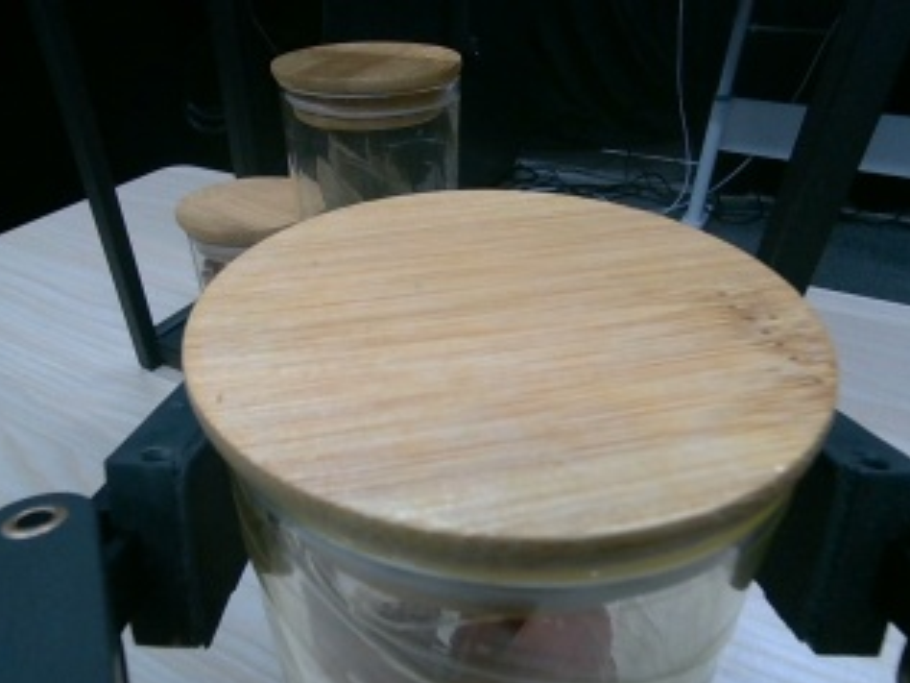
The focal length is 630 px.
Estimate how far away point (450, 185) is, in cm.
24.2
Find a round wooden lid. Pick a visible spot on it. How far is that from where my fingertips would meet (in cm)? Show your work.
Where the fingertips would meet: at (474, 381), depth ≈ 11.2 cm
Round wooden lid: at (370, 67), depth ≈ 21.1 cm
Ahead = object depth − fingertip depth = 21.1 − 11.2 = 9.9 cm
Right of the fingertips ≈ -2.7 cm
Down from the fingertips ≈ -10.0 cm
Distance = √(ahead² + right² + down²) = √(9.9² + (-2.7)² + (-10.0)²) = 14.3 cm
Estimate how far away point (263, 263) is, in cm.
8.5
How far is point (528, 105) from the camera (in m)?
2.168
